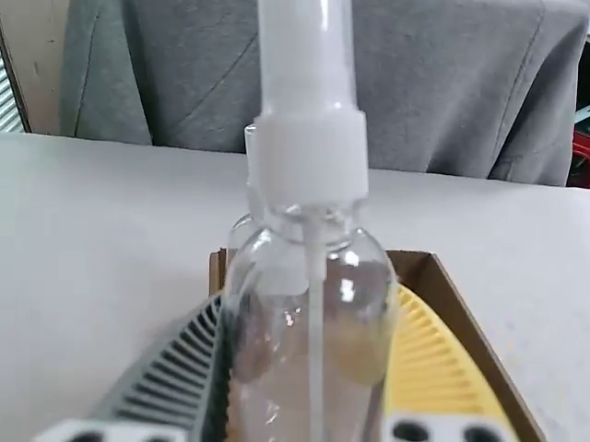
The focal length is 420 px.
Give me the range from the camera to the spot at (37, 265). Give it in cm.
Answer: about 30.6 centimeters
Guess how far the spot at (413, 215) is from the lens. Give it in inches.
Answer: about 16.2 inches
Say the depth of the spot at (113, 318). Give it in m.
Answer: about 0.274 meters
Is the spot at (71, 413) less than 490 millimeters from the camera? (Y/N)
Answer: Y
